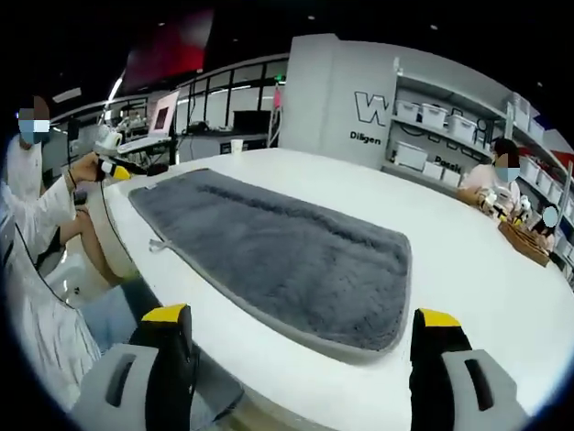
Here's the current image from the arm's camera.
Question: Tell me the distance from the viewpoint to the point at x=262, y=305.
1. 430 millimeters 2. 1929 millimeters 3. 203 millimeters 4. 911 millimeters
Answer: 3.

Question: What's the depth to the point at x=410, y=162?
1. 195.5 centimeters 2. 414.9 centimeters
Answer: 1.

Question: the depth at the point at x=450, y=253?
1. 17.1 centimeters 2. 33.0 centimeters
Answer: 2.

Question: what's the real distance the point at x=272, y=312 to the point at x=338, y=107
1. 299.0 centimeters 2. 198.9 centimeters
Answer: 1.

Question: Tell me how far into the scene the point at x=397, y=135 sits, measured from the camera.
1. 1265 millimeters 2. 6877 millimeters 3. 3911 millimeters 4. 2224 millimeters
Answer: 4.

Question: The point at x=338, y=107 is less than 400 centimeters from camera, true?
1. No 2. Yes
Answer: 2.

